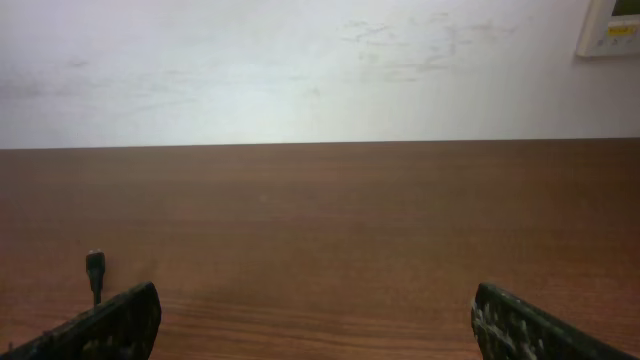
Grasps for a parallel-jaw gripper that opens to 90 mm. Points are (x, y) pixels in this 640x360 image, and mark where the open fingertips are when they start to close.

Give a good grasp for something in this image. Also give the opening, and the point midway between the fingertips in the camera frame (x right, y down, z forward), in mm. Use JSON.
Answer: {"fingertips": [[84, 280], [116, 278]], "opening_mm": 34, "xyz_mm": [-228, 105, 338]}

